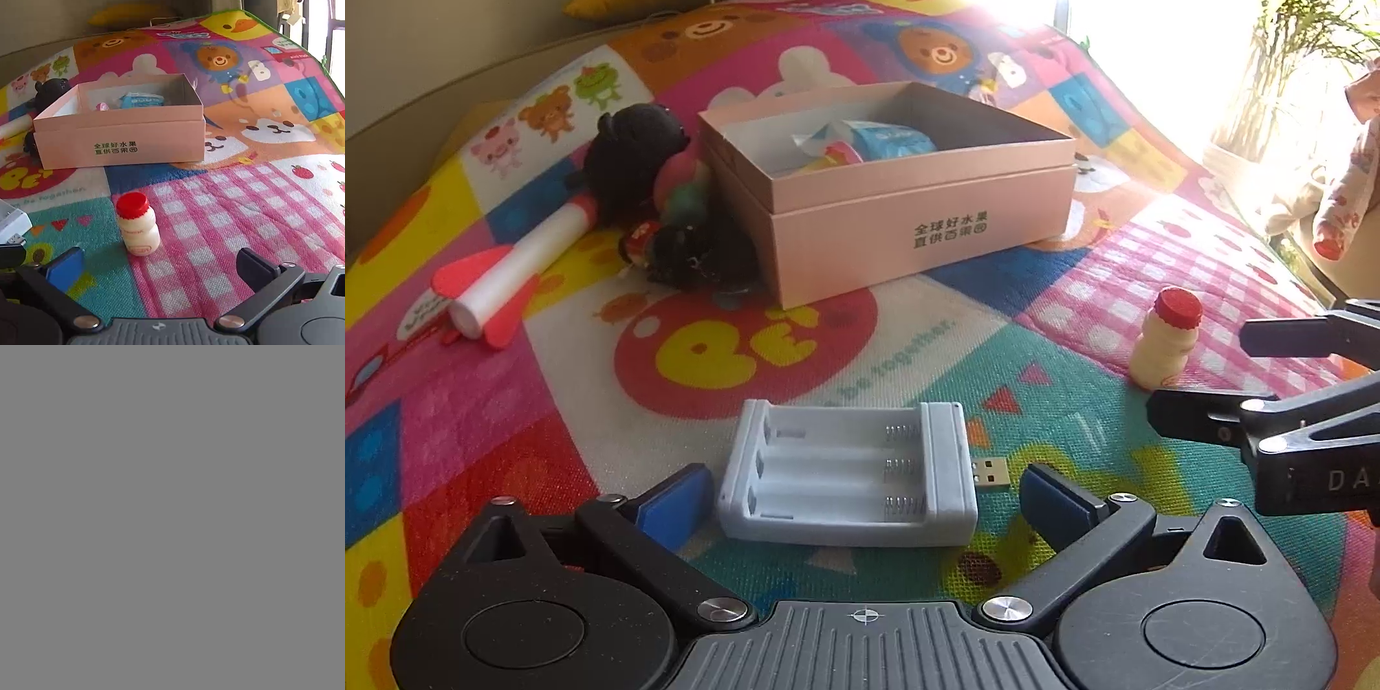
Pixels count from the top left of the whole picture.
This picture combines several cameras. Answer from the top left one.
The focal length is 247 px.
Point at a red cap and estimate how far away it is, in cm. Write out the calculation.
Location: (133, 204)
Endpoints: (116, 210), (148, 201)
Span in pixels = √((148 - 116)² + (210 - 201)²) = 33 px
Real span ≈ 2.1 cm
Distance = focal length × real span / span in pixels = 247 × 2.1 / 33 = 15.7 cm
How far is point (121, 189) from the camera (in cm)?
24.7
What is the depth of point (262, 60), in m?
0.43
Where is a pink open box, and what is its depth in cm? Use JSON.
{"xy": [122, 133], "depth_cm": 26.2}
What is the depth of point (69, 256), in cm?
11.2
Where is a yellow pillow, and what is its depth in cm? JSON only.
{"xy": [129, 13], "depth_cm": 88.5}
